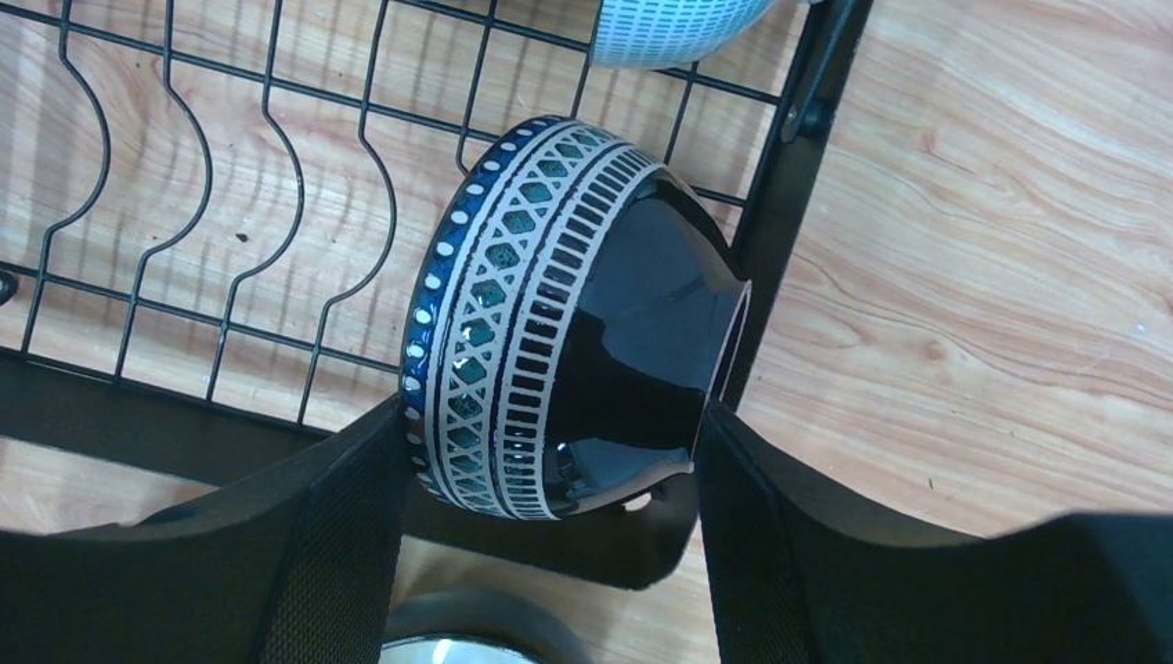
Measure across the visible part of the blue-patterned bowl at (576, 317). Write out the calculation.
Real size: about 8.7 cm
Edge pixels: (509, 517), (633, 145)
Size in pixels = sqrt((633 - 509)^2 + (517 - 145)^2) = 392 px
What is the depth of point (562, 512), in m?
0.133
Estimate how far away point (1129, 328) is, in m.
0.239
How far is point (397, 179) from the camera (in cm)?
23.3
